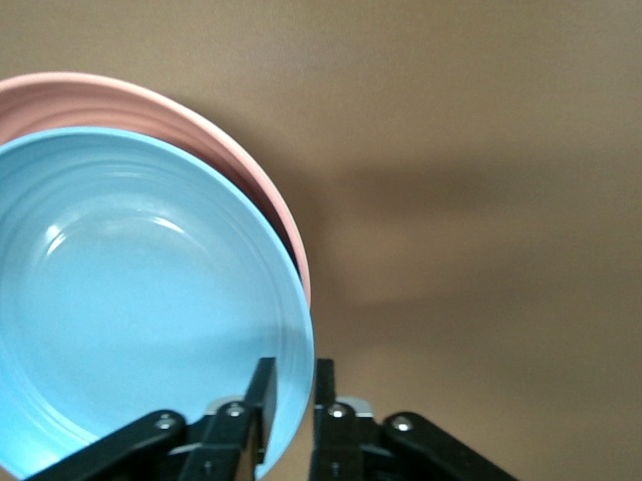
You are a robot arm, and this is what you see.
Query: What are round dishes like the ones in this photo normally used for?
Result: They are normally used for serving or eating food.
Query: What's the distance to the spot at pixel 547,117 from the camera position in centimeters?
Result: 18.6 cm
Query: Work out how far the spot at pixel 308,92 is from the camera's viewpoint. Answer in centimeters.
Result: 18.8 cm
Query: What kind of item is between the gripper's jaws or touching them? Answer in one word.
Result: Plate
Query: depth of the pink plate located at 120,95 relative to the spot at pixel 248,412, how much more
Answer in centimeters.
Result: 3.3 cm
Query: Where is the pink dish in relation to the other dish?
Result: The pink dish is partly underneath the blue one.
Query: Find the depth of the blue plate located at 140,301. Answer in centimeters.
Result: 17.4 cm
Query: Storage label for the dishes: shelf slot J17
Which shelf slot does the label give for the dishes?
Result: The label gives shelf slot J17 for the dishes.
